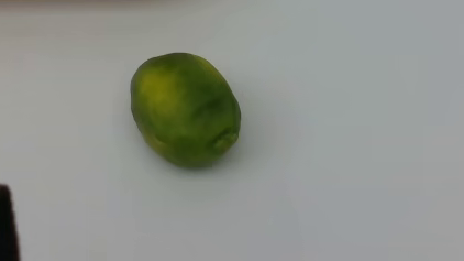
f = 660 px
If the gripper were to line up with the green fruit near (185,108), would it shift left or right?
left
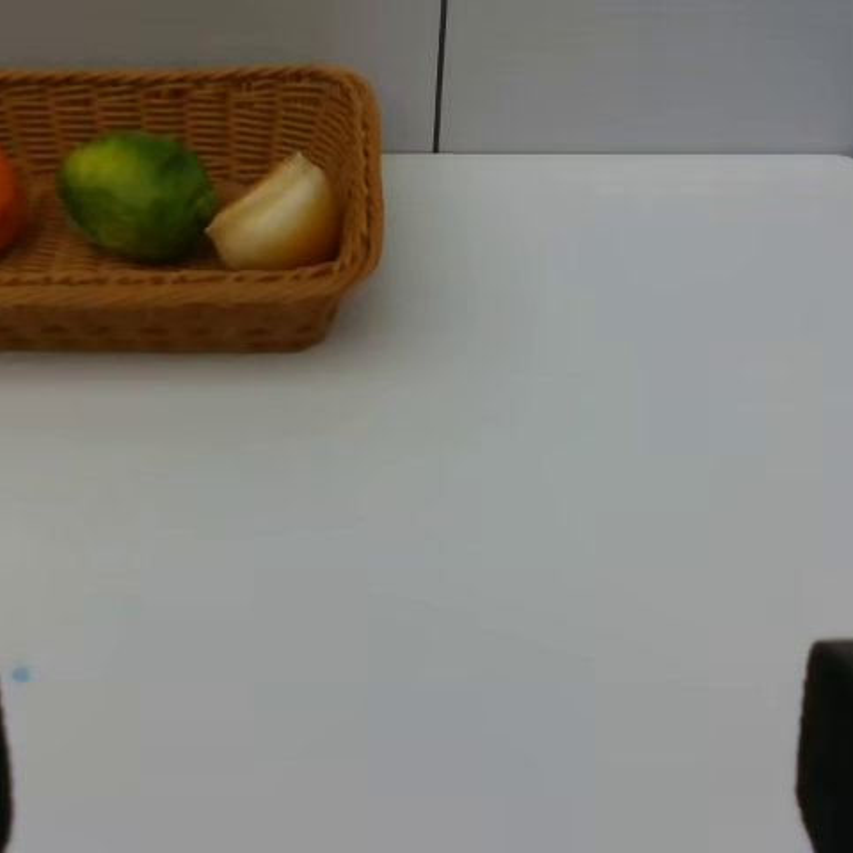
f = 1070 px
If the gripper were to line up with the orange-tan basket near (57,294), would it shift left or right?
left
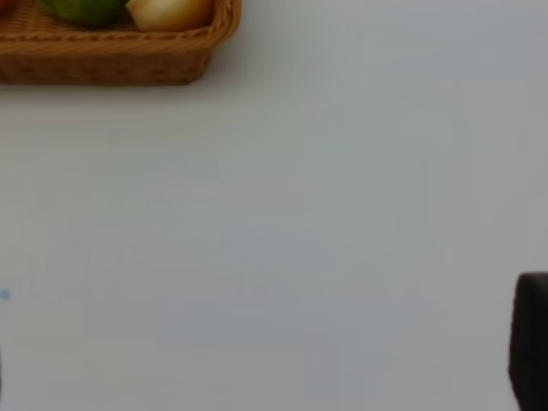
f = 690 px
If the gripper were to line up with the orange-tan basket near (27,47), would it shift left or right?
left
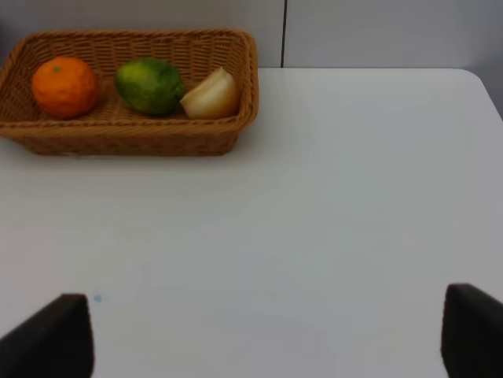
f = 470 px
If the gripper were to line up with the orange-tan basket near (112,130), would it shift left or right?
left
